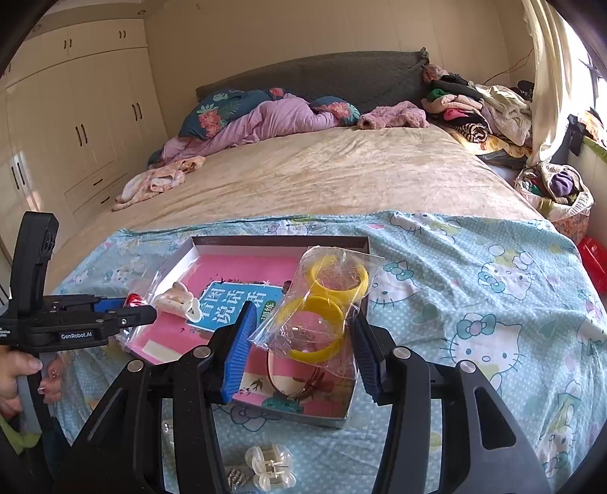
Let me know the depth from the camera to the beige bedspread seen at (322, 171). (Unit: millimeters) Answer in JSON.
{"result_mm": 640}

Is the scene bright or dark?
Bright

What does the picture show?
Black grippers are held over a Hello Kitty cloth on a bed, where a shallow box holds a clear bag of yellow rings, with piled clothes and white wardrobes behind.

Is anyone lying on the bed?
No, nobody is.

